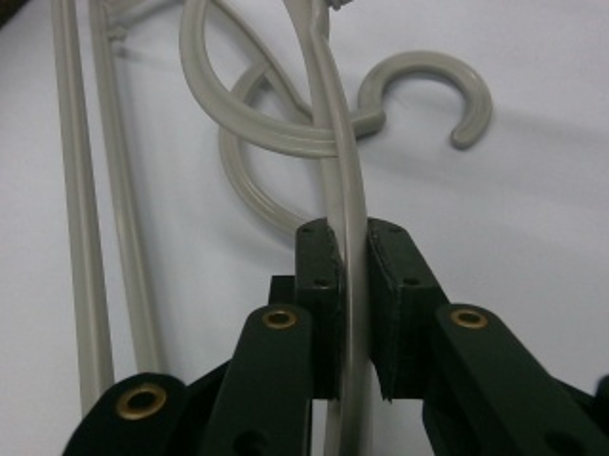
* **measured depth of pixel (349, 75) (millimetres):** 222
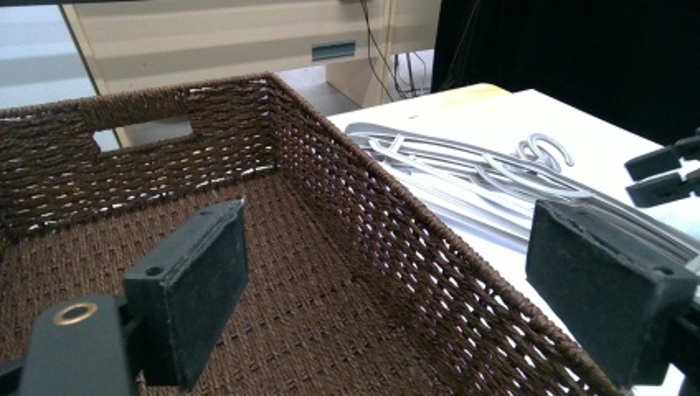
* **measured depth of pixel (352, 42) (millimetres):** 1555
